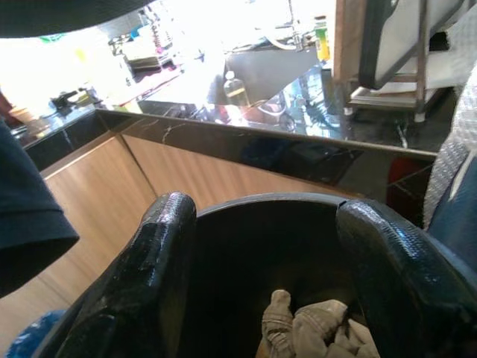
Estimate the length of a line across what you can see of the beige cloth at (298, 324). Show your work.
Physical size: about 10.1 cm
Edge pixels: (261, 324), (361, 324)
Size in the image = 361 - 261 = 100 px
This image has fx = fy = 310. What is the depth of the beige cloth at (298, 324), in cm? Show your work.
Distance = focal length * physical size / size in the image = 310 * 10.1 / 100 = 31.3 cm
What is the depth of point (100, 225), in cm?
119.5
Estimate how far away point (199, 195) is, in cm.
98.6
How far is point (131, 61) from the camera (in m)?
1.52
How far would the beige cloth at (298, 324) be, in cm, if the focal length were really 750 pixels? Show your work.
Distance = focal length * physical size / size in the image = 750 * 10.1 / 100 = 75.8 cm
